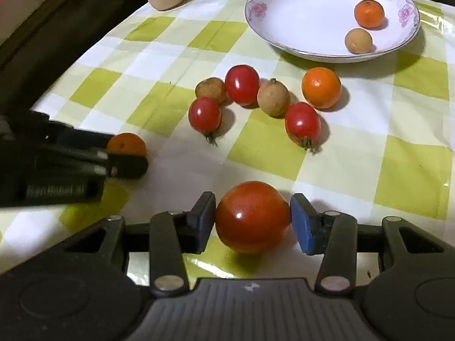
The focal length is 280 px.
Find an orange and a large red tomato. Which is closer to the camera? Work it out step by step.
Orange: at (321, 87), depth ≈ 21.0 cm
Large red tomato: at (252, 216), depth ≈ 12.2 cm
Depths: 12.2 < 21.0
Answer: large red tomato
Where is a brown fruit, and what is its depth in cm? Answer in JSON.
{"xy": [358, 40], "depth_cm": 23.4}
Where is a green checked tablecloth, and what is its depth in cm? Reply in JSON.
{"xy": [416, 136], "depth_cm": 19.6}
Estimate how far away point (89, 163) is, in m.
0.14
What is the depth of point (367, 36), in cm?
23.2
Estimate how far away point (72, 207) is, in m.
0.21
